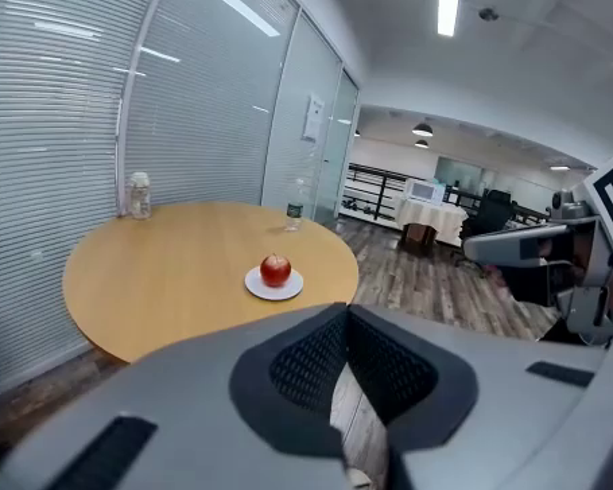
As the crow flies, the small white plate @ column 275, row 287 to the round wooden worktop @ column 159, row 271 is 8.7 in.
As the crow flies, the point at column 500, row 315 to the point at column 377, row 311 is 67.3 in.
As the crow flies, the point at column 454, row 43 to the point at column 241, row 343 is 120.3 in.
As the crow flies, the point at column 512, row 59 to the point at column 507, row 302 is 104.9 in.
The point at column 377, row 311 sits 3.8 in from the camera.
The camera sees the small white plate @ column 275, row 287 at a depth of 15.0 in.
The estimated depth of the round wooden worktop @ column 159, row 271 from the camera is 14.2 in.
